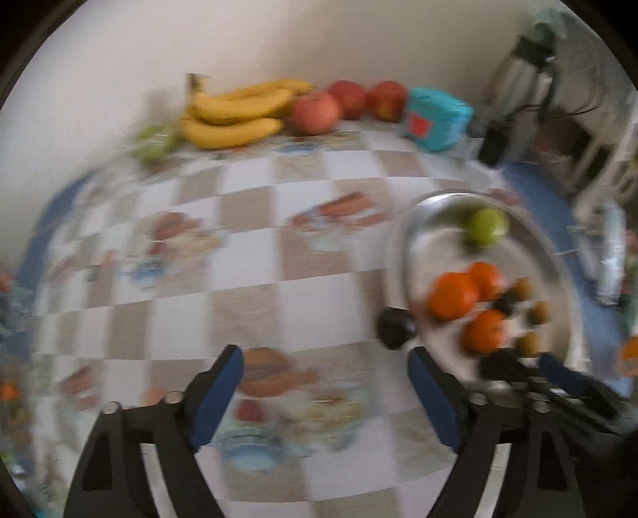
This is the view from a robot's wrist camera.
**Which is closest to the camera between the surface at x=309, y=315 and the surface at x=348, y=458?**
Should be the surface at x=348, y=458.

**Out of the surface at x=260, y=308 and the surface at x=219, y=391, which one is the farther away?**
The surface at x=260, y=308 is farther.

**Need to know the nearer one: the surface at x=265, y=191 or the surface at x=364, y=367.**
The surface at x=364, y=367.

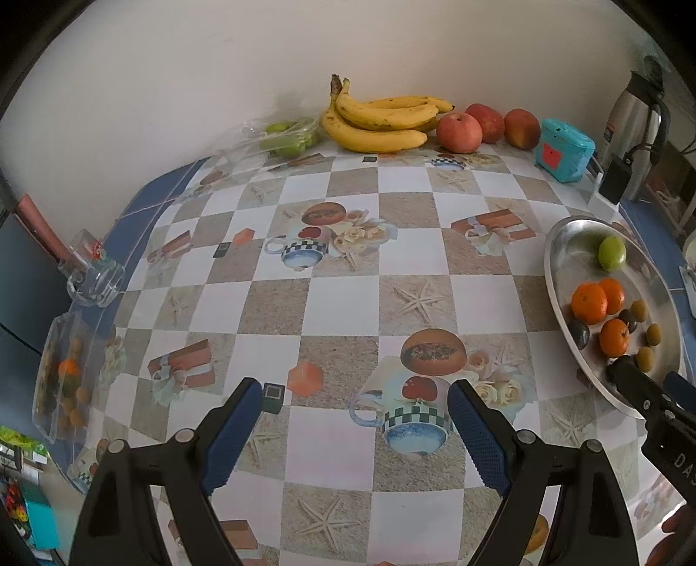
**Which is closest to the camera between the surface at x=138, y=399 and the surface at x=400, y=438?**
Should be the surface at x=400, y=438.

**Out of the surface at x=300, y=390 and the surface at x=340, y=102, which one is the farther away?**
The surface at x=340, y=102 is farther.

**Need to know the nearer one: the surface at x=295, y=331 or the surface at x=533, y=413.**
The surface at x=533, y=413.

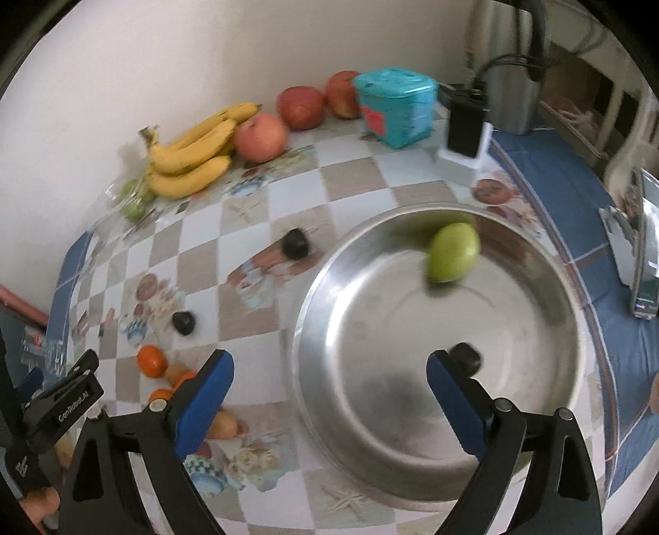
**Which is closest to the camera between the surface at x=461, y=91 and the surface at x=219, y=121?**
Should be the surface at x=461, y=91.

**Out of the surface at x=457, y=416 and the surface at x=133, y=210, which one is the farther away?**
The surface at x=133, y=210 is farther.

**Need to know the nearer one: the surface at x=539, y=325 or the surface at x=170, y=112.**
The surface at x=539, y=325.

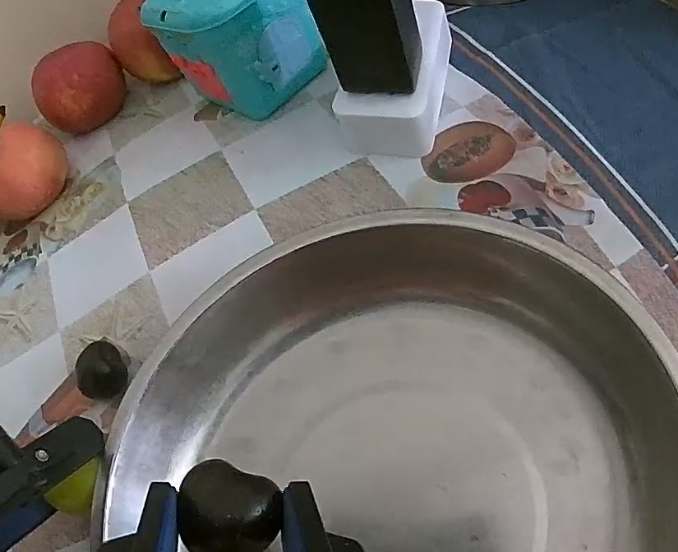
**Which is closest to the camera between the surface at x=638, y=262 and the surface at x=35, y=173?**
Should be the surface at x=638, y=262.

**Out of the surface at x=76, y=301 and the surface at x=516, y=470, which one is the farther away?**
The surface at x=76, y=301 is farther.

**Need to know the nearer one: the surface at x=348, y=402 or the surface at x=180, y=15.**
The surface at x=348, y=402.

